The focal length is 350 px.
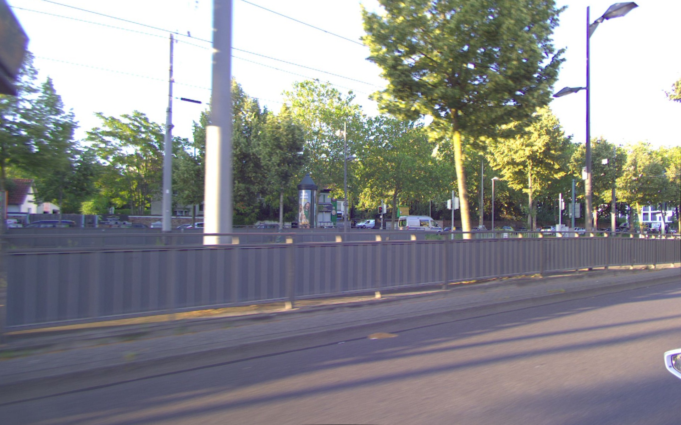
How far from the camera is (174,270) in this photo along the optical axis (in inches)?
155

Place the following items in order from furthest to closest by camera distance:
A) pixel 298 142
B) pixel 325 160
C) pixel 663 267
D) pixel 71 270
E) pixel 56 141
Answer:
pixel 325 160
pixel 298 142
pixel 56 141
pixel 663 267
pixel 71 270

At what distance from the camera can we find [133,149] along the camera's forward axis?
38.9 metres

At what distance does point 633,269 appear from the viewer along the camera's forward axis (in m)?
9.47

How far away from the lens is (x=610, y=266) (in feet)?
30.2

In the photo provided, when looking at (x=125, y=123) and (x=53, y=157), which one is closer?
(x=53, y=157)

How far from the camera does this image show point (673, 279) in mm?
9102

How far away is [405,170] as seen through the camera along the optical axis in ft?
115

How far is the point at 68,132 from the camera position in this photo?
42.5 ft

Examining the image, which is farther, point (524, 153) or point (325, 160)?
point (325, 160)

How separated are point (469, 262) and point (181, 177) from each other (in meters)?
22.3

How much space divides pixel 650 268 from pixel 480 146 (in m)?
6.34

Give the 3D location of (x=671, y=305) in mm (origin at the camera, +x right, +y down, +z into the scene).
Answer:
(5914, 1559, 6292)

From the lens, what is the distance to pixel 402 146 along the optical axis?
119ft

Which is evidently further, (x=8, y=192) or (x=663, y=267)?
(x=8, y=192)

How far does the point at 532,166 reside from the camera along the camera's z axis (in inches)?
1051

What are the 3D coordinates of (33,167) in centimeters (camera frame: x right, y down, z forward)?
(-1050, -156, 1186)

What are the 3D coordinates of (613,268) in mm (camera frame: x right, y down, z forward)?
(6928, 1315, 8933)

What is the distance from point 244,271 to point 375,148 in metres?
33.6

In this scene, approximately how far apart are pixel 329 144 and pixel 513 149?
15.7m

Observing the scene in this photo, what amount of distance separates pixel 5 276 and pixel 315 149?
34598mm

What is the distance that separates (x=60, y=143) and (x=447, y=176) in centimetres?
3277

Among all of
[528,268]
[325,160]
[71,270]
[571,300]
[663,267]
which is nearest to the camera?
[71,270]
